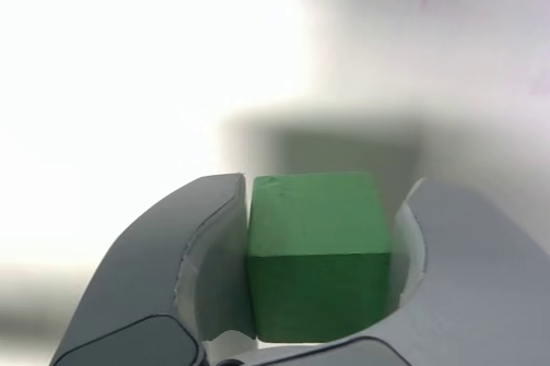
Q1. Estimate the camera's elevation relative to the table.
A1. roughly 16.4cm

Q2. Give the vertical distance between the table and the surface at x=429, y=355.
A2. roughly 12.6cm

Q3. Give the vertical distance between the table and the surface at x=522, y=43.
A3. roughly 0.0cm

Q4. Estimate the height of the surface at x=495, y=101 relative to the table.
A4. roughly 0.0cm

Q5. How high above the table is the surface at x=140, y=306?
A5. roughly 11.7cm

